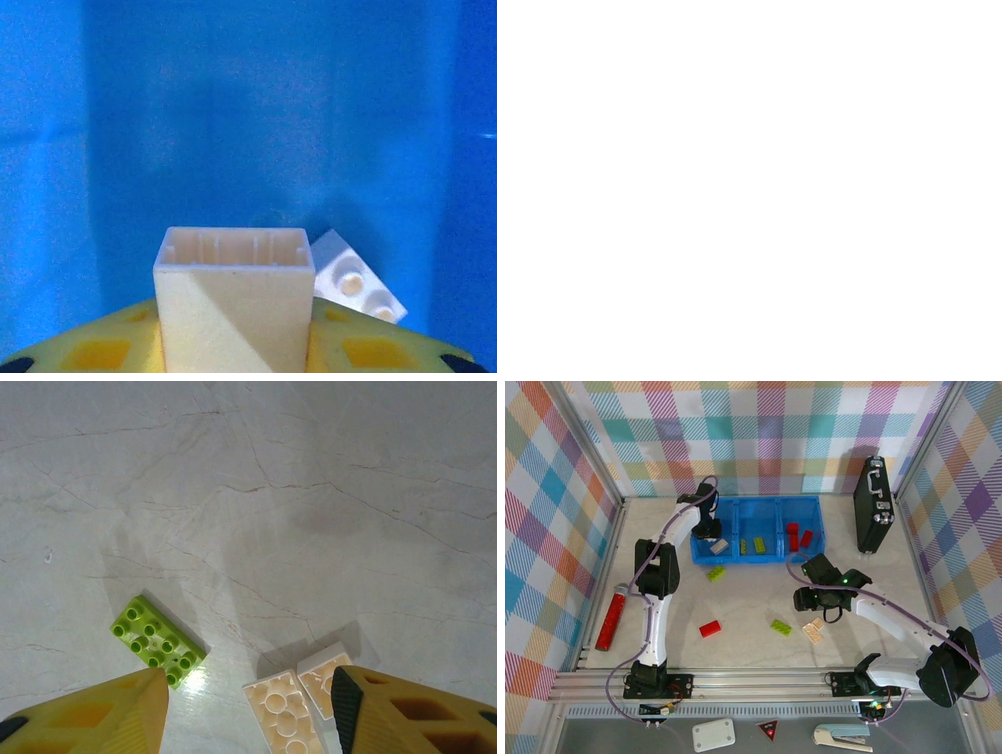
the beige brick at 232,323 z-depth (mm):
75
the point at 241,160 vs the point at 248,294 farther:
point at 241,160
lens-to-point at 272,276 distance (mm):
72
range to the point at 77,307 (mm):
121
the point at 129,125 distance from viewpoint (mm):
122
